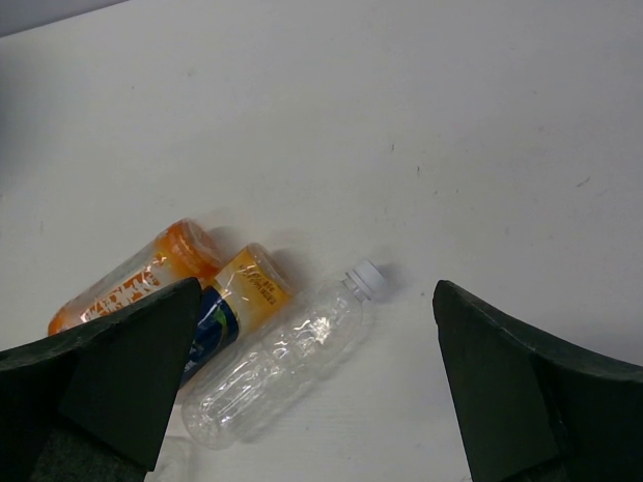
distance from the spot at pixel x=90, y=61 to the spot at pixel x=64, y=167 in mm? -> About 151mm.
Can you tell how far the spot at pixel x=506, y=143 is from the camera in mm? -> About 375mm.
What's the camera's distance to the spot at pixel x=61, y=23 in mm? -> About 575mm.
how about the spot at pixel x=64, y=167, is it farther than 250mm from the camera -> Yes.
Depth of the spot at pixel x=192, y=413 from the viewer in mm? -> About 350mm.
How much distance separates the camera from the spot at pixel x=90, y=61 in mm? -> About 541mm.
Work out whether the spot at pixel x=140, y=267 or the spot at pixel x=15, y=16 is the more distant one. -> The spot at pixel x=15, y=16.
